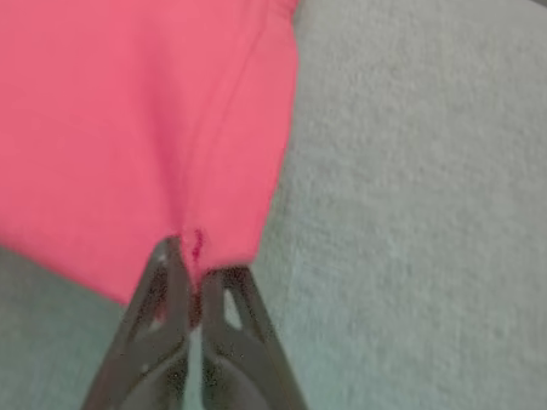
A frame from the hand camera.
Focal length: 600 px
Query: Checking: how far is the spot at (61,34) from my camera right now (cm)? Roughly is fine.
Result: 15 cm
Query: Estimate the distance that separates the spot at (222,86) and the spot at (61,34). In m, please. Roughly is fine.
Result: 0.04 m
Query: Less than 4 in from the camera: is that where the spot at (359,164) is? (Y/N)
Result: N
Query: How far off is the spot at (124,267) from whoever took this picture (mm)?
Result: 115 mm
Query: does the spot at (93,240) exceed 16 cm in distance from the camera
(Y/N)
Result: N
